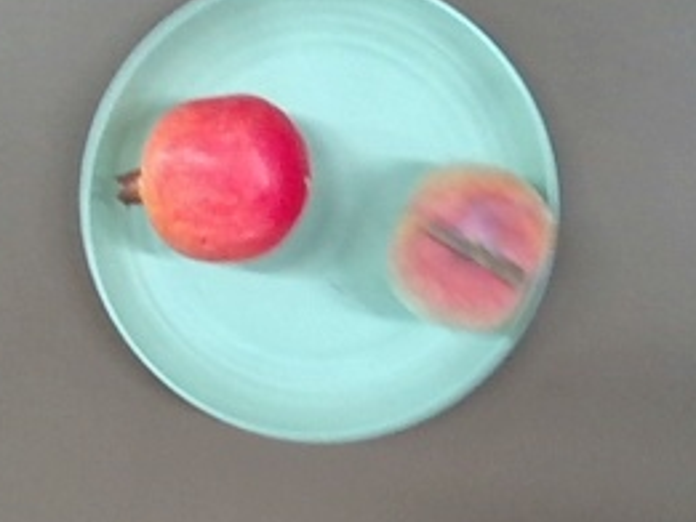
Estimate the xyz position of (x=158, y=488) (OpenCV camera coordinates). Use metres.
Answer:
(-0.100, 0.121, 0.536)

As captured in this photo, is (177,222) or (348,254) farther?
(348,254)

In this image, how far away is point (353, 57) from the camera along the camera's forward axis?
50.7 cm

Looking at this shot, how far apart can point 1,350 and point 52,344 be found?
0.027 m

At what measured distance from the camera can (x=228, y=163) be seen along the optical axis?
43.5 cm

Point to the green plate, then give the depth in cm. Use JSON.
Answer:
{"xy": [332, 334], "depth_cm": 52.3}

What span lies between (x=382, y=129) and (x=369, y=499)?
0.629ft

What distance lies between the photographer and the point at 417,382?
20.43 inches

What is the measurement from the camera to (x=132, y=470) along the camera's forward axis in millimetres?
535

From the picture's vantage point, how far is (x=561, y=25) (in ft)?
1.680

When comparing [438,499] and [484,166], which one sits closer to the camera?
[484,166]

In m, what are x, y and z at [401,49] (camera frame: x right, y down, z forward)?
(0.025, -0.101, 0.505)

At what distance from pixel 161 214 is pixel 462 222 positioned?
0.440 ft

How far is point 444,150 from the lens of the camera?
0.513 meters

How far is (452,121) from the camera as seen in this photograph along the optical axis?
1.675ft

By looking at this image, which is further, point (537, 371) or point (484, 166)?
point (537, 371)

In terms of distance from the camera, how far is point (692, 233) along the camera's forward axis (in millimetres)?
526

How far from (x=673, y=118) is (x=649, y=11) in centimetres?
5.3
